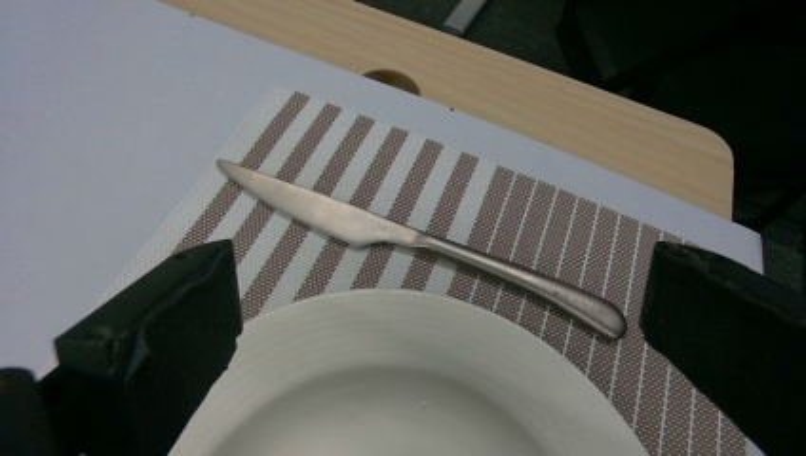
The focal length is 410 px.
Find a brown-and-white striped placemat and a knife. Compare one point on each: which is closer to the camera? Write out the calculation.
Brown-and-white striped placemat: pixel (312, 143), depth: about 24.5 cm
Knife: pixel (345, 223), depth: about 21.9 cm
Compare the depths: 21.9 < 24.5
Answer: knife
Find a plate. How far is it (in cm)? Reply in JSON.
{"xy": [373, 371], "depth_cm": 16.5}
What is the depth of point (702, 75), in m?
0.610
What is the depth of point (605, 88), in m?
0.531
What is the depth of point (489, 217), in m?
0.229
